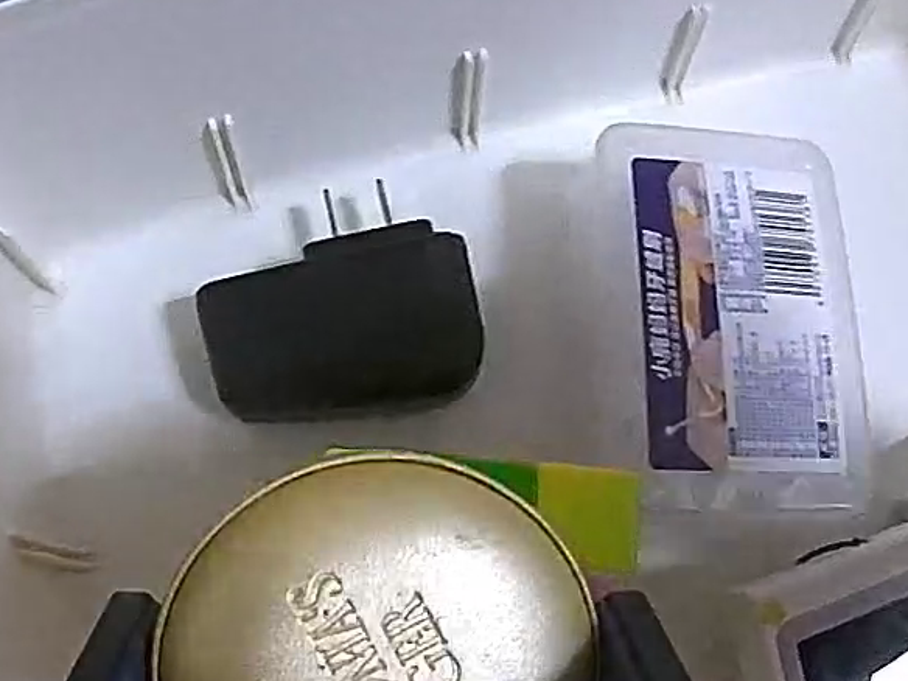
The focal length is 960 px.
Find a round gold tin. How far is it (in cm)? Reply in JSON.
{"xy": [370, 661], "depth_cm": 9.8}
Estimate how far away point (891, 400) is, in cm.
21.0
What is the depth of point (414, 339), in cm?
19.4
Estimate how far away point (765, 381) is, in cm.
17.8
